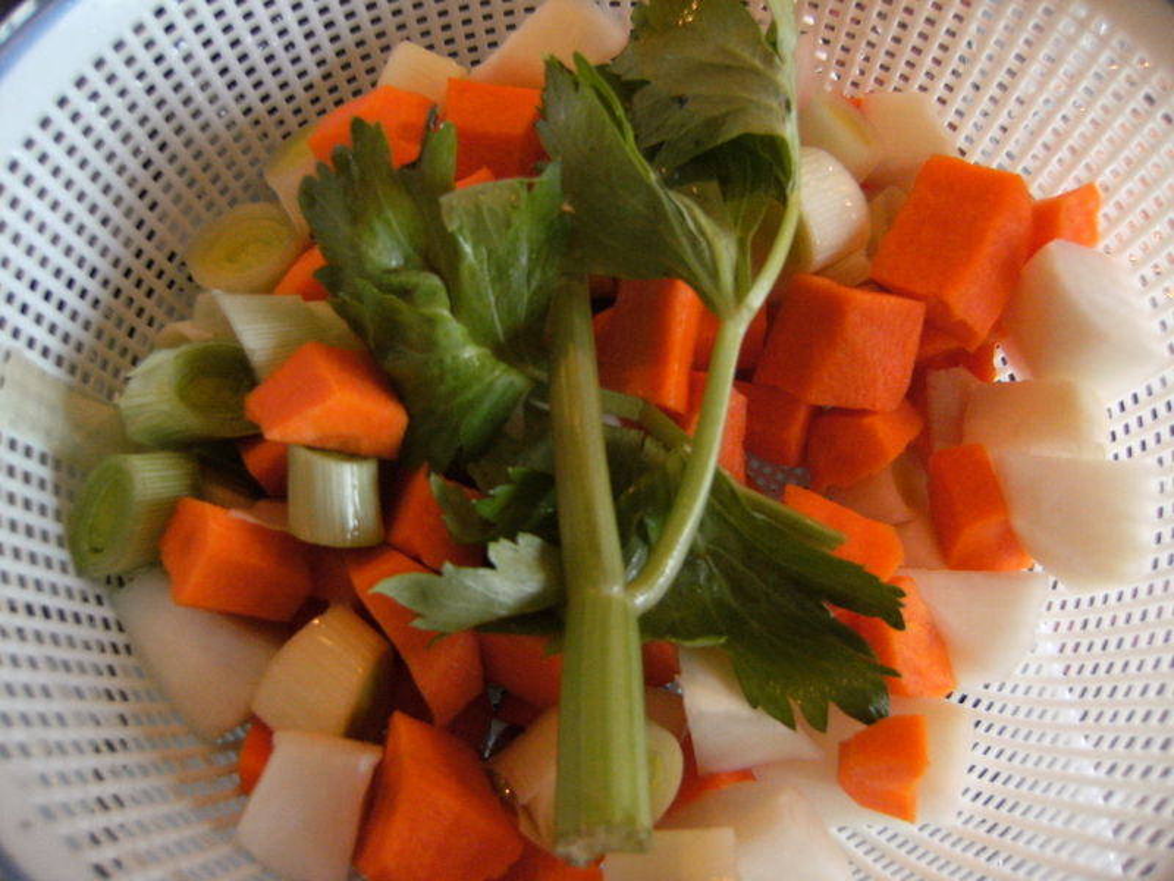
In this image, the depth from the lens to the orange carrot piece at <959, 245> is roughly twenty-three centimetres.
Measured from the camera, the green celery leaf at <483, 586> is nineteen centimetres away.
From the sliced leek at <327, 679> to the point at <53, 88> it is ten centimetres.
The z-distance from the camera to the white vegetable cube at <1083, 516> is twenty-three centimetres.
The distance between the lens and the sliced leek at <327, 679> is twenty-one centimetres.
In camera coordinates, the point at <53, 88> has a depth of twenty-two centimetres.
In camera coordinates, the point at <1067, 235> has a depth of twenty-four centimetres.
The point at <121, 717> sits twenty-one centimetres from the camera.
